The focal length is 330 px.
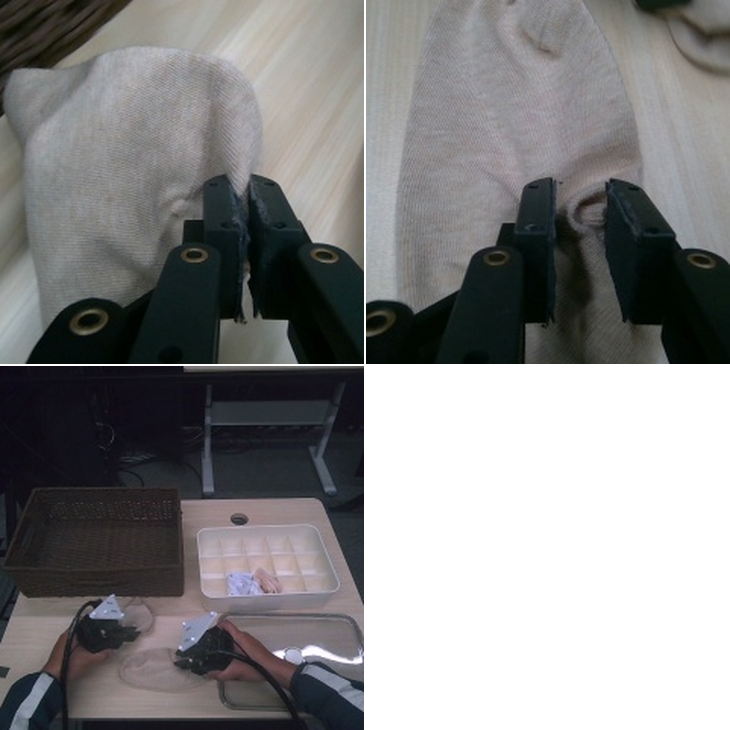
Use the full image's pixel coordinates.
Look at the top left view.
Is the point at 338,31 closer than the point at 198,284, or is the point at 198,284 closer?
the point at 198,284

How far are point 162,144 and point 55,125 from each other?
3.3 cm

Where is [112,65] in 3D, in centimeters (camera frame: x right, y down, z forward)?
(-2.3, -4.0, 11.5)

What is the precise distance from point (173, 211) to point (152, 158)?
1.7 cm

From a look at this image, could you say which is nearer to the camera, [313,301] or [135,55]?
[313,301]

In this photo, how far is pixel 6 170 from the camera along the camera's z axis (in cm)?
12.6

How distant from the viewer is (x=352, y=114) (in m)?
0.13

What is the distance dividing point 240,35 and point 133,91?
7.3 cm

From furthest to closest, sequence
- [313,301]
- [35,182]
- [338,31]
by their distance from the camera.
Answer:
[338,31] > [35,182] > [313,301]

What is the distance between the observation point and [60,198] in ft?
0.32

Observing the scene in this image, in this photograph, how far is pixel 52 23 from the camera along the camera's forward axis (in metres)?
0.13

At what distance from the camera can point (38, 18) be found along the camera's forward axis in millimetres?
126

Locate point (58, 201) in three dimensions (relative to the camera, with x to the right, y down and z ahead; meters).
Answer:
(-0.035, 0.005, 0.096)

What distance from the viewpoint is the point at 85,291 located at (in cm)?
9.0

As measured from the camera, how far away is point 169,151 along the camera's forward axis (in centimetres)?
10.2

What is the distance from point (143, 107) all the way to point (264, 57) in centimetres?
7.3

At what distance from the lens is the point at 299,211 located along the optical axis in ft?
0.39

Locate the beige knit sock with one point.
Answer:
(138, 152)
